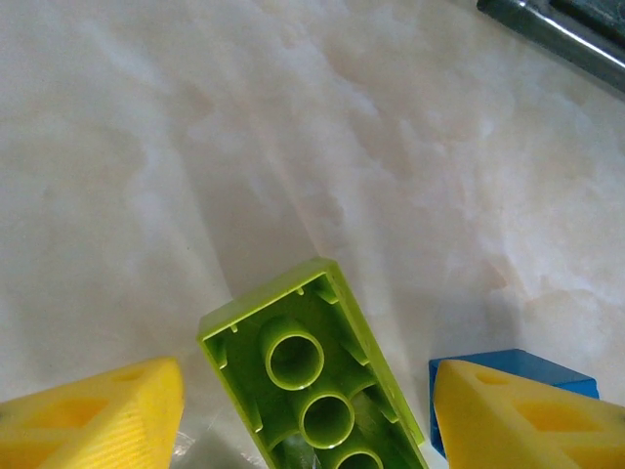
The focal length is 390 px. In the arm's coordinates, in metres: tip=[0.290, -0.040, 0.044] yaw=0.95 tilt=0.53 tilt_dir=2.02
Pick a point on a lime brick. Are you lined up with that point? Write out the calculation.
Lime brick: at (312, 382)
Where the gripper would land: (309, 377)
Gap right in the image ≈ -0.001 m
Gap up in the image ≈ 0.002 m
Image right, in the arm's axes = (cos(yaw), sin(yaw)) = (cos(0.95), sin(0.95)) = (0.582, 0.813)
Image up, in the arm's axes = (-sin(yaw), cos(yaw)) = (-0.813, 0.582)
Move = gap right · image right + gap up · image up = -0.001 · (0.582, 0.813) + 0.002 · (-0.813, 0.582) = (-0.002, 0.000) m
New position = tip + move = (0.290, -0.040) + (-0.002, 0.000) = (0.288, -0.040) m
Length of the move = √((-0.002)² + 0.000²) = 0.002 m
Lined up (within 0.02 m)? 0.002 < 0.02, so yes
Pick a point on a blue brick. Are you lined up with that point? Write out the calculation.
Blue brick: at (518, 364)
Where the gripper would land: (309, 377)
Gap right in the image ≈ 0.080 m
Gap up in the image ≈ -0.009 m, after correcting for the viewing angle (in raw pixels, the point is above the landing spot)
Image right, in the arm's axes = (cos(yaw), sin(yaw)) = (cos(0.95), sin(0.95)) = (0.582, 0.813)
Image up, in the arm's axes = (-sin(yaw), cos(yaw)) = (-0.813, 0.582)
Move = gap right · image right + gap up · image up = 0.080 · (0.582, 0.813) + (-0.009) · (-0.813, 0.582) = (0.054, 0.060) m
New position = tip + move = (0.290, -0.040) + (0.054, 0.060) = (0.344, 0.020) m
Length of the move = √(0.054² + 0.060²) = 0.081 m
Lined up (within 0.02 m)? 0.081 ≥ 0.02, so no
